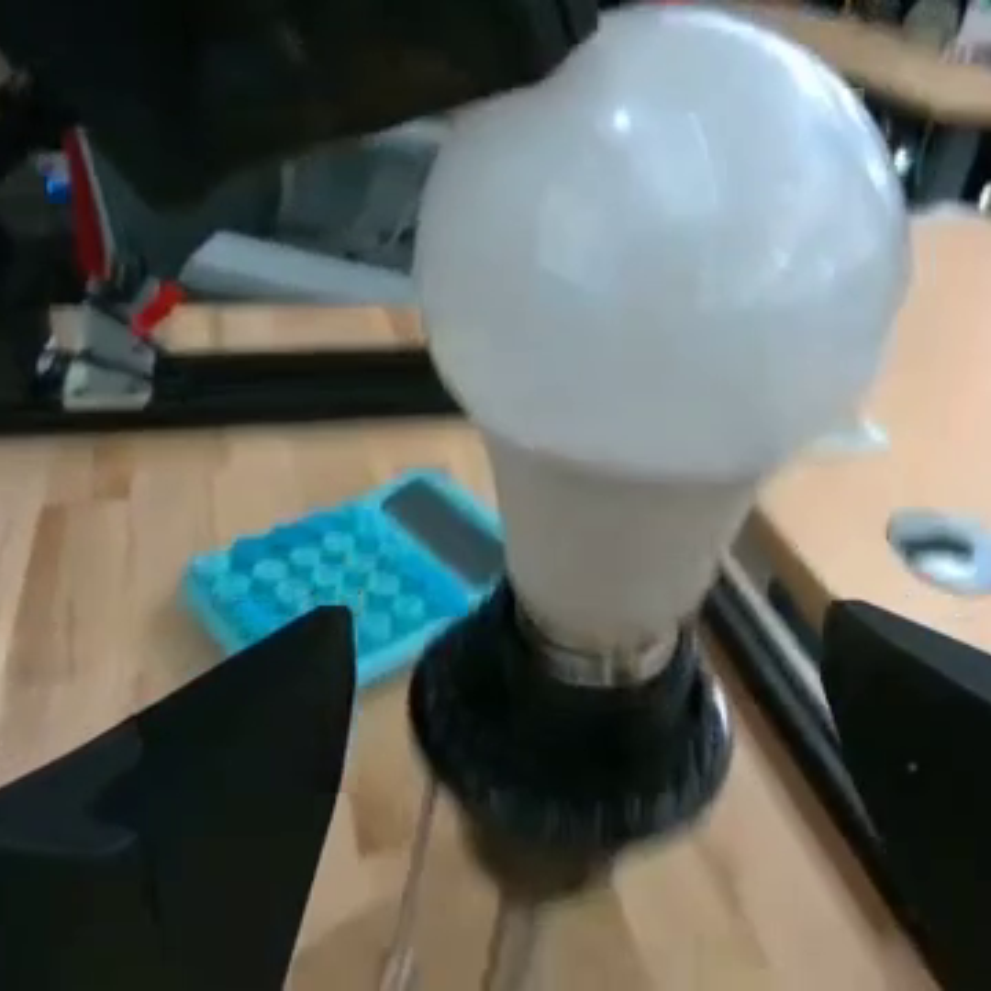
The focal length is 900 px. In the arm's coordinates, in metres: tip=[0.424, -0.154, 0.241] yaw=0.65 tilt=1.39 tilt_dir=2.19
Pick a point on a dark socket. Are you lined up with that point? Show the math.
Dark socket: pixel (571, 722)
Going straight down, the gripper lands at: (611, 648)
Offset right in the image ≈ 0.001 m
Offset up in the image ≈ 0.016 m (as if seen from straight overhead; perspective puts the point's pixel below the landing spot)
Image right, in the arm's axes = (cos(yaw), sin(yaw)) = (cos(0.65), sin(0.65)) = (0.796, 0.605)
Image up, in the arm's axes = (-sin(yaw), cos(yaw)) = (-0.605, 0.796)
Move = offset right · image right + offset up · image up = 0.001 · (0.796, 0.605) + 0.016 · (-0.605, 0.796) = (-0.009, 0.013) m
Goal = tip + move = (0.424, -0.154) + (-0.009, 0.013) = (0.415, -0.141) m
Distance to move = √((-0.009)² + 0.013²) = 0.016 m
Lined up (within 0.02 m)? 0.016 < 0.02, so yes
